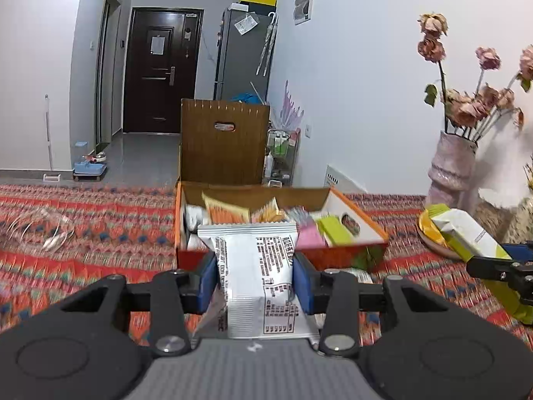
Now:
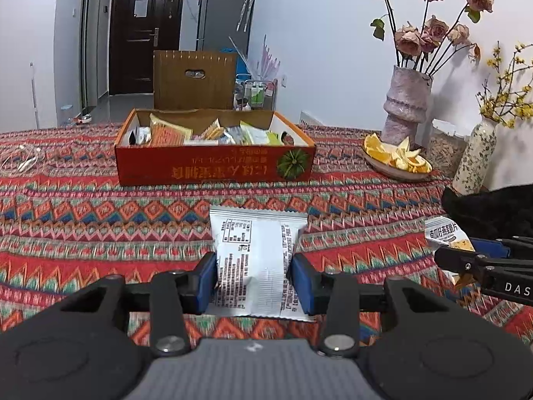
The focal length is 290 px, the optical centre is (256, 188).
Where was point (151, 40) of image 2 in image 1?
[167, 79]
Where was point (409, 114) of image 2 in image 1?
[455, 183]
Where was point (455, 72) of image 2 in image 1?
[498, 137]
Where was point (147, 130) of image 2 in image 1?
[201, 212]
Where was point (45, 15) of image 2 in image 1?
[63, 46]
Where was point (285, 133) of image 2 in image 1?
[346, 215]
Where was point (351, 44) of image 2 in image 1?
[385, 99]
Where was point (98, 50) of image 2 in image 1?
[114, 85]
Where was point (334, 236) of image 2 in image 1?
hidden
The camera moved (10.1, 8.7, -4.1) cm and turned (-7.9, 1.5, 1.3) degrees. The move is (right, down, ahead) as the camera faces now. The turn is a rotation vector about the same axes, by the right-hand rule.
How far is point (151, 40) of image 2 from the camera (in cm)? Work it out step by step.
In image 1: (167, 79)
Lens distortion: too large to triangulate
Estimated depth ≈ 392.3 cm
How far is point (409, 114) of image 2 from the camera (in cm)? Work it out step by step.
In image 1: (455, 183)
Lens distortion: too large to triangulate
Estimated depth ≈ 69.2 cm
